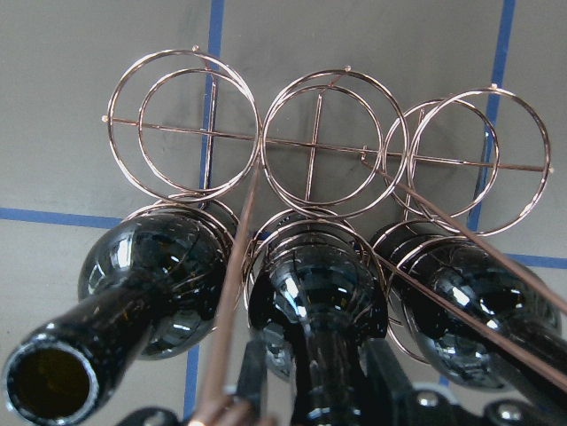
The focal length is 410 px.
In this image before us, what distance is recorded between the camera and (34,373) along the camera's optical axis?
0.106m

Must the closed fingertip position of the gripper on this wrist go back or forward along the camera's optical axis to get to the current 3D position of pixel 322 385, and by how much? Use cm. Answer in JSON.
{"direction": "back", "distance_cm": 3.8}

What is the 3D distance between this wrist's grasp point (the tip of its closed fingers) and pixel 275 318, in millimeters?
26

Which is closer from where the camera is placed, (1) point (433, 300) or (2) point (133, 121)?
(1) point (433, 300)

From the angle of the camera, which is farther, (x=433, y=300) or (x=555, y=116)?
(x=555, y=116)

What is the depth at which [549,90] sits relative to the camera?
1.133ft

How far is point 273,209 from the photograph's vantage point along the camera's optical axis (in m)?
0.354

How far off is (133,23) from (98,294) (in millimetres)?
264

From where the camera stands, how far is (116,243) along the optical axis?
0.619 feet

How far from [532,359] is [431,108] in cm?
23.5

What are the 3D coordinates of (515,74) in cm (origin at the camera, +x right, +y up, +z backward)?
(19.0, 11.3, -34.2)

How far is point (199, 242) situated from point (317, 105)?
18.6 cm

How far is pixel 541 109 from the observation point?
34.8 centimetres

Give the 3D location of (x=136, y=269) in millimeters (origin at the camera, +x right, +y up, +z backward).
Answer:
(-65, -25, -176)

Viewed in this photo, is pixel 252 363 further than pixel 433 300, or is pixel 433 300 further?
pixel 433 300

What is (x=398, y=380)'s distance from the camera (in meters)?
0.124

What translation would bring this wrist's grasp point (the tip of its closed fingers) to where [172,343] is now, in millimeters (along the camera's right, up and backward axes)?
(-65, -3, -32)

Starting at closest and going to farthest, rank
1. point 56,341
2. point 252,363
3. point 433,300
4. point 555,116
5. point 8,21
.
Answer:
point 56,341, point 252,363, point 433,300, point 8,21, point 555,116

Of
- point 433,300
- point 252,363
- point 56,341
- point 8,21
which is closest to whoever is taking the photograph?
point 56,341

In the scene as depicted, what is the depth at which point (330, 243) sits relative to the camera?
0.209 metres

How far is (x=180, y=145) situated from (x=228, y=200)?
60mm

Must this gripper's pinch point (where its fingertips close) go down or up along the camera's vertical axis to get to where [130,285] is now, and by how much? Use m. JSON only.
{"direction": "up", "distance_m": 0.032}

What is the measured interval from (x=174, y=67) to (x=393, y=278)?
0.238 m

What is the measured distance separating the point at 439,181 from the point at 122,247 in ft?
0.886

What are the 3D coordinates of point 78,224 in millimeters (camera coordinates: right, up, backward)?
(-182, -12, -353)

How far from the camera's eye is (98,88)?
13.18 inches

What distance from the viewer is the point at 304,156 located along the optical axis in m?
0.349
